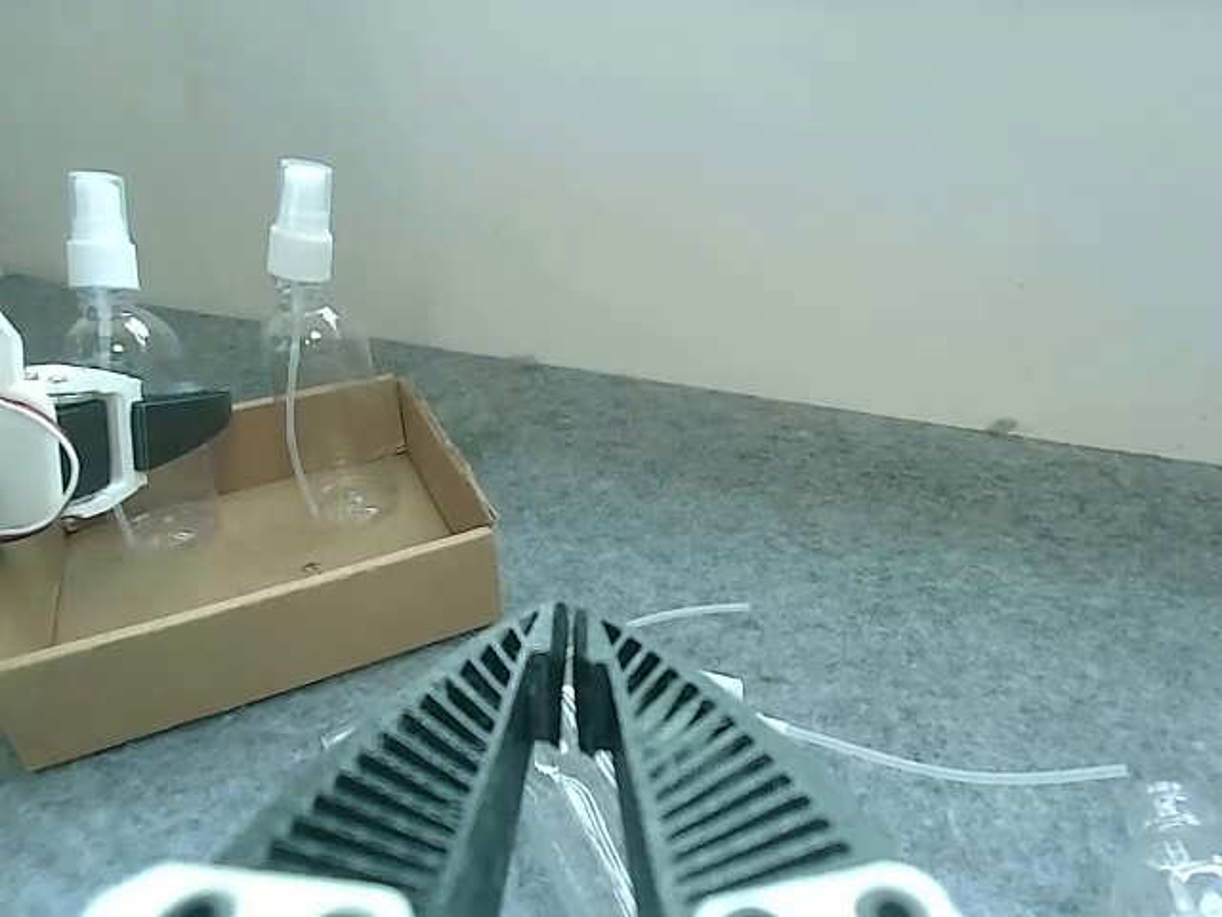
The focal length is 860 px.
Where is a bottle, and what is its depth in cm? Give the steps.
Pixel: (312, 348)
Edges: (280, 176), (362, 522)
Size in pixels = sqrt((362 - 280)^2 + (522 - 176)^2) = 356 px
Actual size ≈ 14.5 cm
Distance from the camera = focal length * actual size / size in pixels = 860 * 14.5 / 356 = 35.0 cm
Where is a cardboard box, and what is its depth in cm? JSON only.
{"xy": [125, 644], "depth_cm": 24.6}
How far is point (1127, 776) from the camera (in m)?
0.256
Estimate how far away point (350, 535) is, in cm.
36.4
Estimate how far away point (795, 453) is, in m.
0.422
